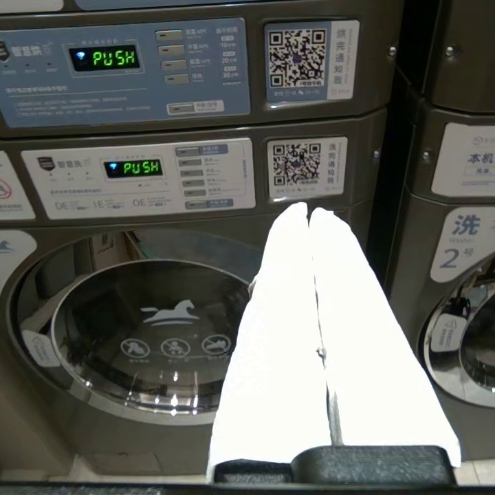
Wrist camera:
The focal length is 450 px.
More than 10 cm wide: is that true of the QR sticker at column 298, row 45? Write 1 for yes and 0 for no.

0

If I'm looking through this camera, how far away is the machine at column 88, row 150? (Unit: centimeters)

55.0 cm.

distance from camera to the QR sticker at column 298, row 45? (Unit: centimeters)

48.5 cm.

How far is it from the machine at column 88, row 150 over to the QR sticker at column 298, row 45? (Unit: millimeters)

279 mm.

